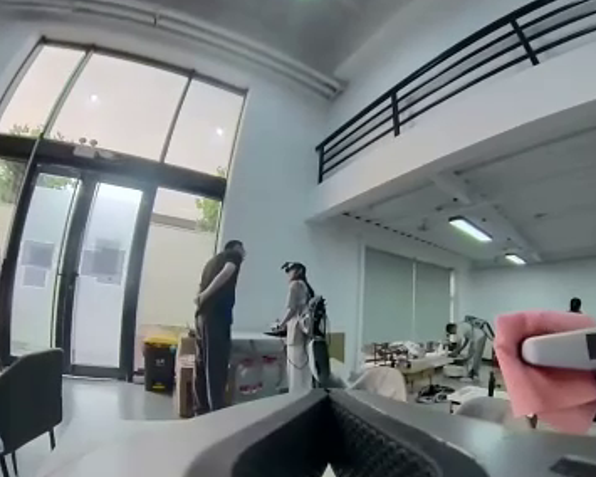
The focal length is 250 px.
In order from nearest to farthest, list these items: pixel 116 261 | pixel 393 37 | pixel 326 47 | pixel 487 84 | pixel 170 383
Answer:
pixel 487 84 → pixel 170 383 → pixel 116 261 → pixel 393 37 → pixel 326 47

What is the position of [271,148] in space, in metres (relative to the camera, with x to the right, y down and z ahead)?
(-0.420, -1.374, 3.838)

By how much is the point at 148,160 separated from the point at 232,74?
1905 mm

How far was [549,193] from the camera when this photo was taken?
94.47 inches

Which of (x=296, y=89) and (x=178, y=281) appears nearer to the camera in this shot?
(x=178, y=281)

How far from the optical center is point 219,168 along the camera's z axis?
12.006 ft

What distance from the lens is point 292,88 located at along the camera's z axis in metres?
4.261

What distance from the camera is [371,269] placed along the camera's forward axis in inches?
174.93

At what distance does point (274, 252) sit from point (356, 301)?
1645 mm

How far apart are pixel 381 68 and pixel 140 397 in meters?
5.241

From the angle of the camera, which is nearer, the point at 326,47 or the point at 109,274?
the point at 109,274

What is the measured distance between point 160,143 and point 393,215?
3.673m

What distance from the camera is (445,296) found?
5.506 metres

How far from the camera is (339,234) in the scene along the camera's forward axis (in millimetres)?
4141

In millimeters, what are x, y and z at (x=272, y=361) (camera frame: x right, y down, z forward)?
(-302, 1367, 2632)

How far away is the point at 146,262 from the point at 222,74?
308.6 cm

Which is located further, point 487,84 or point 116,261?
point 116,261

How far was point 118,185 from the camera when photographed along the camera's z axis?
2945 millimetres

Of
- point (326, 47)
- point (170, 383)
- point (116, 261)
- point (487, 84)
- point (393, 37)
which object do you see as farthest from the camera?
point (326, 47)

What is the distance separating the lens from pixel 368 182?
9.129 feet

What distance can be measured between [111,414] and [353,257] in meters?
3.813

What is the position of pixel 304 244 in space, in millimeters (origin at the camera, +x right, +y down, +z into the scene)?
(97, 86, 3783)

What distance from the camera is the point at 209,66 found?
11.796 feet
